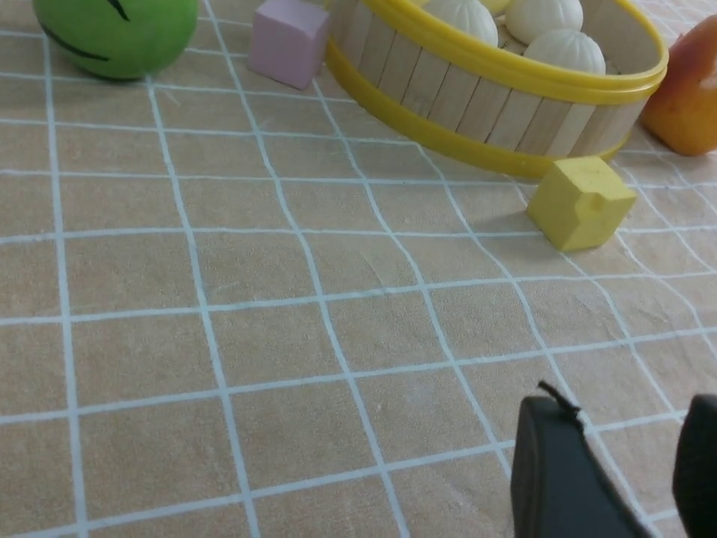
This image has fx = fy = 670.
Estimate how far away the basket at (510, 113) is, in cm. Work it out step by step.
Actual size ≈ 17.7 cm
Edge pixels: (345, 89), (655, 89)
Apparent size = 655 - 345 = 310 px
Distance = focal length * actual size / apparent size = 670 * 17.7 / 310 = 38.3 cm
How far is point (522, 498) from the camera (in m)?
0.106
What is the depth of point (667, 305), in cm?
34.7
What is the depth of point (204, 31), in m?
0.398
